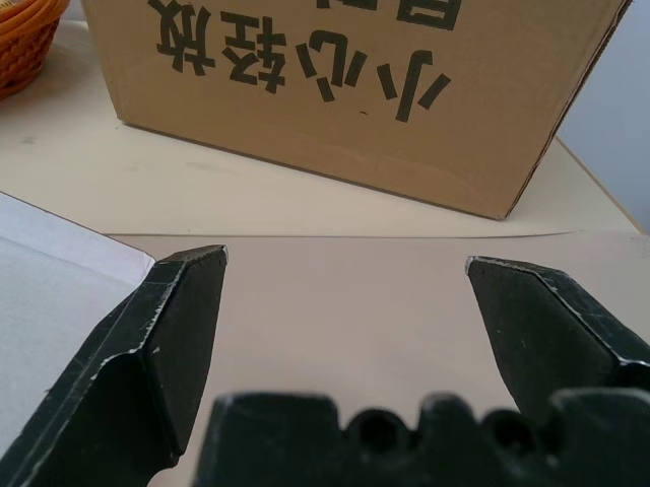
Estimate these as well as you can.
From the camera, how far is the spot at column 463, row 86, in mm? 244 mm
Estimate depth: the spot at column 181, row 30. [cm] 27.4 cm
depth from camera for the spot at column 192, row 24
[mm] 269 mm
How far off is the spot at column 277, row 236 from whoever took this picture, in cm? 27.1 cm
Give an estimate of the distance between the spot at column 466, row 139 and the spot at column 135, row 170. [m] 0.243 m
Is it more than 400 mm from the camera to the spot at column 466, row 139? No
